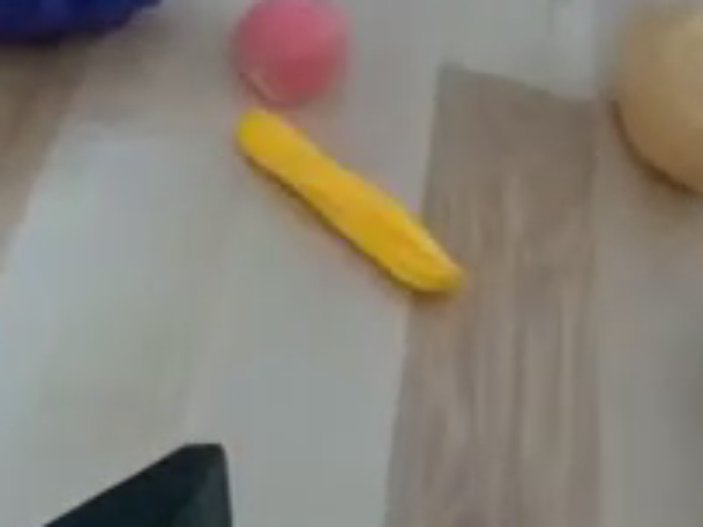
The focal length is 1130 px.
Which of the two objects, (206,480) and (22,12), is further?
(22,12)

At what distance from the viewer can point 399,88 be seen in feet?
0.993

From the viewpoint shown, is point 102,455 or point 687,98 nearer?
point 102,455

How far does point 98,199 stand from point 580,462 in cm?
12.2

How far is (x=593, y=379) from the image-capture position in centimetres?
25.8

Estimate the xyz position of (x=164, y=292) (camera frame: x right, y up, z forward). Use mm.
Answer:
(-40, -7, 245)

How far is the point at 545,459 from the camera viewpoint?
9.49 inches

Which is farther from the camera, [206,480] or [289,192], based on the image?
[289,192]

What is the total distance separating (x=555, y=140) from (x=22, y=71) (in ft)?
0.453

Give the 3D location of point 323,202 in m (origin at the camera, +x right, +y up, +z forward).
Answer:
(-0.006, 0.014, 0.265)

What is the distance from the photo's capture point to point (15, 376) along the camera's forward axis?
0.738 feet

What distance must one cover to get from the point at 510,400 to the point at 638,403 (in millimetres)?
32

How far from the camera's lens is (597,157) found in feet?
1.001

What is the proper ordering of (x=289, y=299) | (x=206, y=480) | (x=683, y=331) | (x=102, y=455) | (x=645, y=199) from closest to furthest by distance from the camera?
1. (x=206, y=480)
2. (x=102, y=455)
3. (x=289, y=299)
4. (x=683, y=331)
5. (x=645, y=199)

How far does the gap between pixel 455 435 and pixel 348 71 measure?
110 mm

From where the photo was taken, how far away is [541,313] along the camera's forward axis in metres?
0.266

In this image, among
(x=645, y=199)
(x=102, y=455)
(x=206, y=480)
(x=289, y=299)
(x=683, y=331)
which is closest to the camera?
(x=206, y=480)

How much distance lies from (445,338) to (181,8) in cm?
11.6

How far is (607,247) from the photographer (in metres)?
0.285

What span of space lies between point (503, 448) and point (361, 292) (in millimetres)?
48

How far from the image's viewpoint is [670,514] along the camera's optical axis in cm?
23.9

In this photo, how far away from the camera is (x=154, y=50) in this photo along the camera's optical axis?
0.290m

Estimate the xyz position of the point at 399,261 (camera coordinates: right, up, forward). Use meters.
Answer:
(0.012, 0.000, 0.257)
